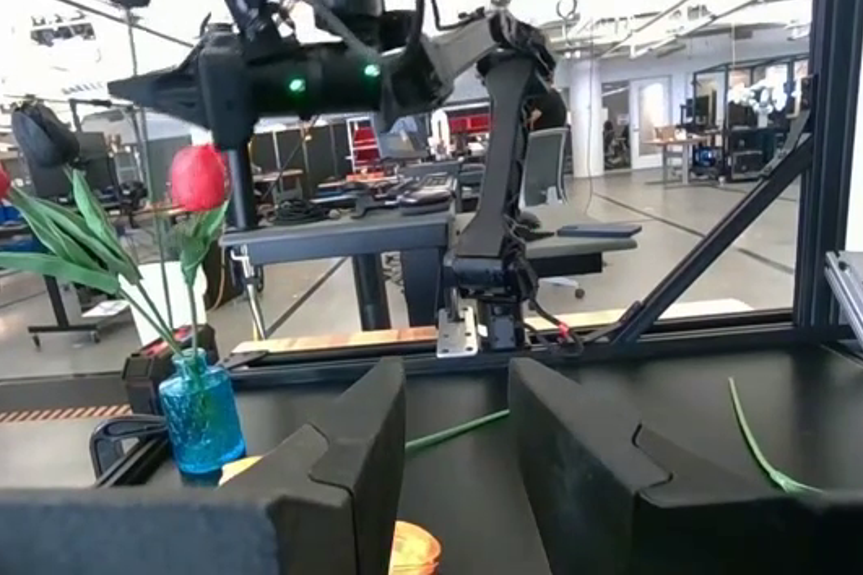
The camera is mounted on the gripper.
> Sideways bump of the green leaf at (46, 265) with the gripper: trailing edge is left or right, camera view?
right
> Seen from the reverse side of a transparent slide of this photo, which side of the green leaf is the blue vase on: right or left?
left
> A crop window starts centred on the image; to bring it closer to the blue vase, should it slide left or right?
left
> If your eyes travel down the frame, which of the green leaf or the blue vase is the final one they meet?
the blue vase
